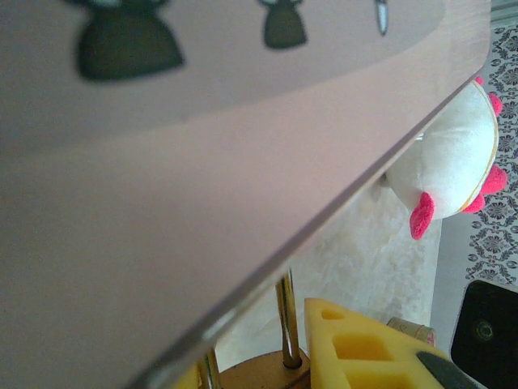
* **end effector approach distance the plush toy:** 14.8 cm
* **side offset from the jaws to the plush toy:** right by 13.9 cm
